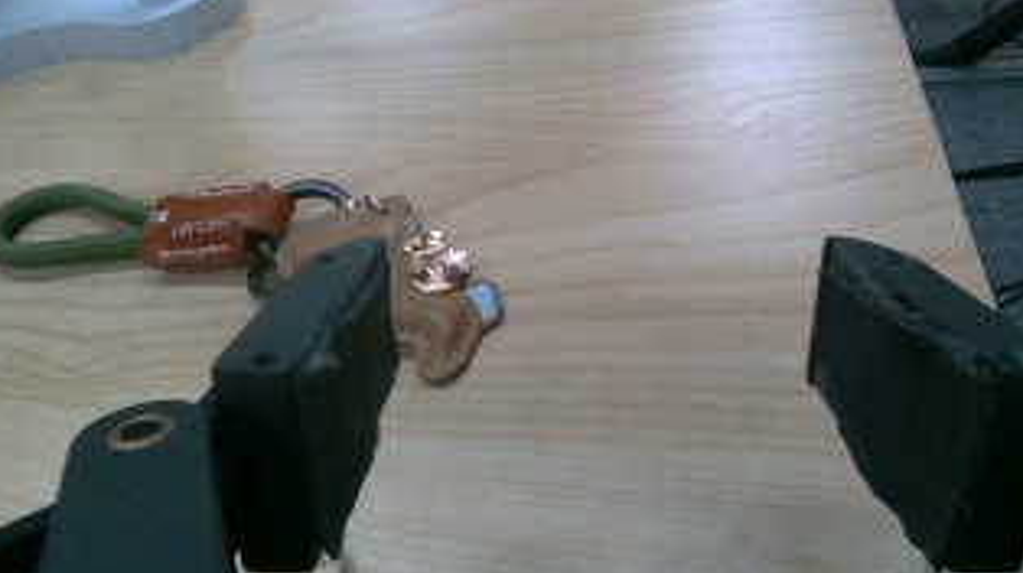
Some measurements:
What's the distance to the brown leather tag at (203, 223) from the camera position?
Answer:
0.18 m
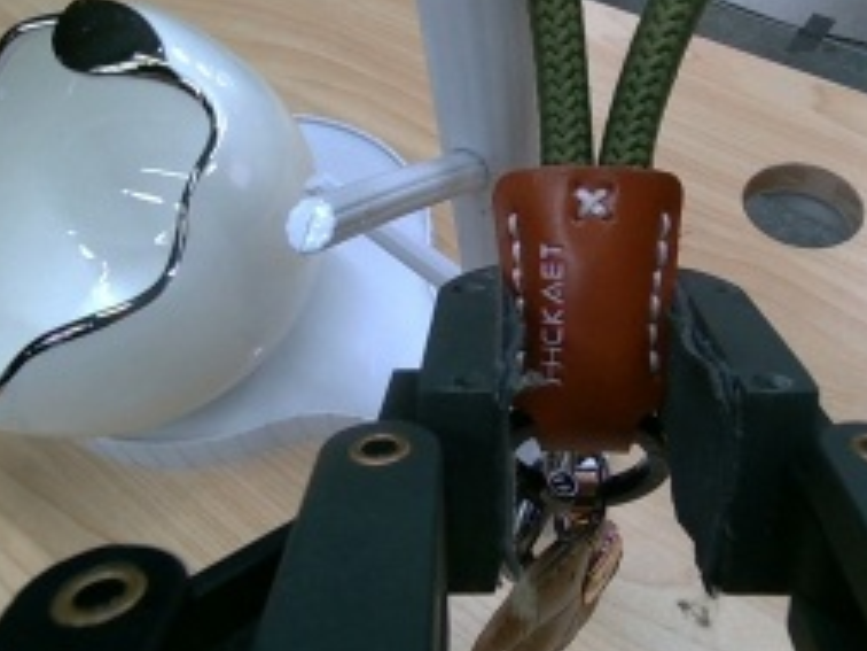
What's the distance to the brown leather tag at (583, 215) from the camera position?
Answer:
0.09 m
